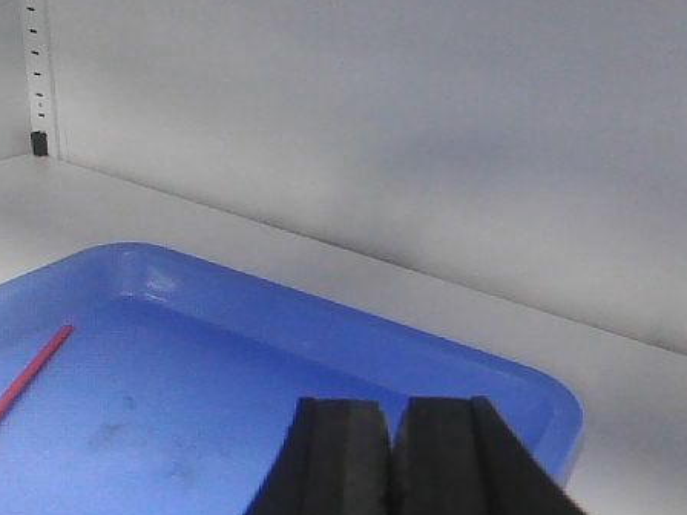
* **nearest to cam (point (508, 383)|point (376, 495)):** point (376, 495)
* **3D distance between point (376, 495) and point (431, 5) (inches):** 18
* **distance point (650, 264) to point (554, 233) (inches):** 3
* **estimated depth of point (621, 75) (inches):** 18
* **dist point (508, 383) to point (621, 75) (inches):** 8
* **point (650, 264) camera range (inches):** 19
